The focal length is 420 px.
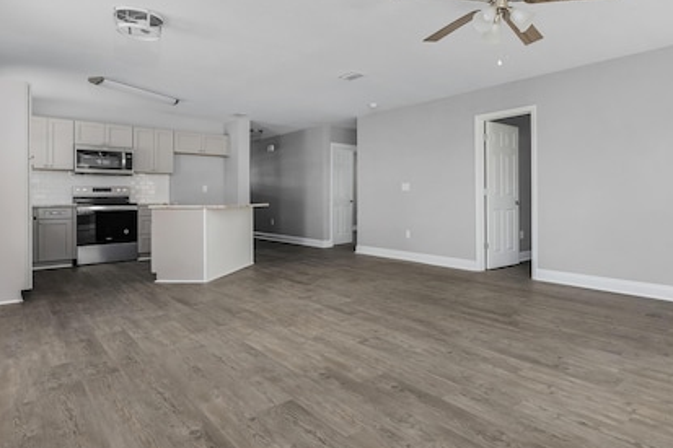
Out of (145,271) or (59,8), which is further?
(145,271)

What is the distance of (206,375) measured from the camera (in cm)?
267

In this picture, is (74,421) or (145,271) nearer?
(74,421)

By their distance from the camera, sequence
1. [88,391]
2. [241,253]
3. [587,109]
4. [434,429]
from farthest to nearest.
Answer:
[241,253] > [587,109] > [88,391] > [434,429]

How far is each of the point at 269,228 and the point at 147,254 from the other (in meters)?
3.14

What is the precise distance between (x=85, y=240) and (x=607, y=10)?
747cm

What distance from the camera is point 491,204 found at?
565cm

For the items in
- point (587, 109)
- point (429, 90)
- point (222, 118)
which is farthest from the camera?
point (222, 118)

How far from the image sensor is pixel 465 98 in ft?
18.4

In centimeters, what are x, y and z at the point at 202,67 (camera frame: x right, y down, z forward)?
(-148, -182, 497)

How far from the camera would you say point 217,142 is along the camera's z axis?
27.7 ft

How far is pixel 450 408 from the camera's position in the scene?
82.1 inches

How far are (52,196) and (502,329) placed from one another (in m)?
7.04

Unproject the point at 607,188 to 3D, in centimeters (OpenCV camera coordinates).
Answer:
(299, -39, 414)

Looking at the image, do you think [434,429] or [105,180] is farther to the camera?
[105,180]

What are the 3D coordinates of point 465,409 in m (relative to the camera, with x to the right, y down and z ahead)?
(0.65, 0.92, 2.06)

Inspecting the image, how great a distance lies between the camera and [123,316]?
4.06m

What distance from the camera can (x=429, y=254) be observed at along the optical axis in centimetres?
635

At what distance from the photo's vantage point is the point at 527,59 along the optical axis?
4.10 meters

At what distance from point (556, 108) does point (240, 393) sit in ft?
14.4

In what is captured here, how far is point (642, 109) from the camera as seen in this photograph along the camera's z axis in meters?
3.78

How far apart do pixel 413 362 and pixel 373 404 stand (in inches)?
23.0

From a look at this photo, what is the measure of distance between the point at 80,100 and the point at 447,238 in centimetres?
593
